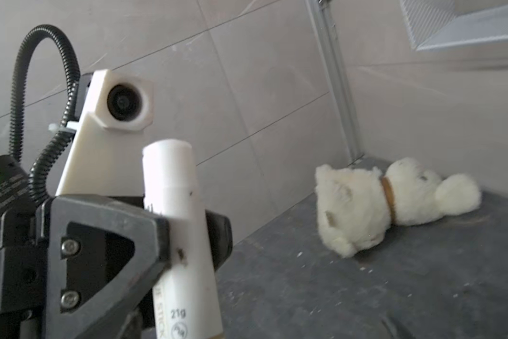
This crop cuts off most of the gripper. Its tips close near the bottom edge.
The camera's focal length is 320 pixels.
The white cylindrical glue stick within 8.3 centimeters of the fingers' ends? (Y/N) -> Y
